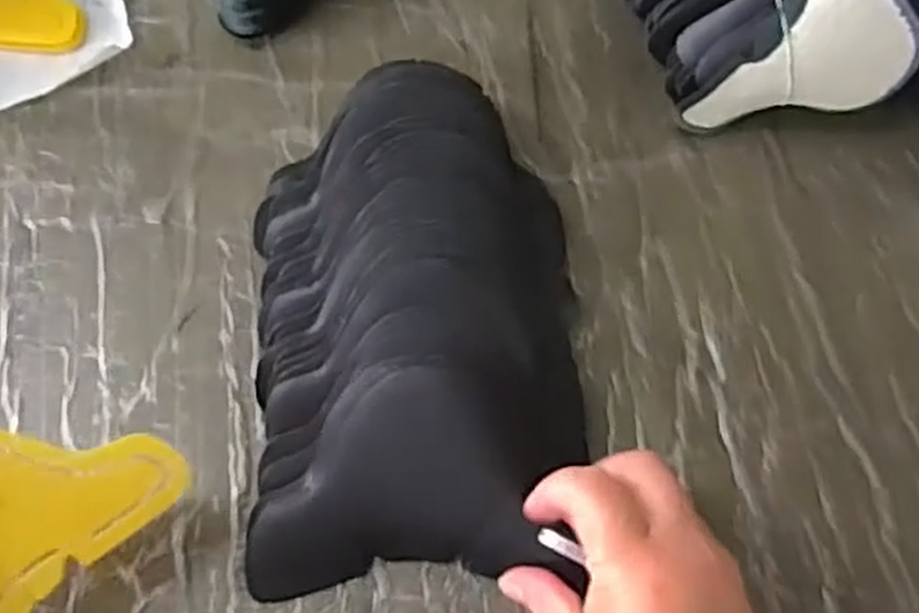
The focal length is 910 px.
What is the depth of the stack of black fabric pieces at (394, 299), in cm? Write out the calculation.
Opposite edges: (425, 60), (411, 559)
Actual size ≈ 22.3 cm
Size in pixels = √((425 - 411)² + (559 - 60)²) = 499 px
Depth = focal length · actual size / size in pixels = 910 · 22.3 / 499 = 40.7 cm
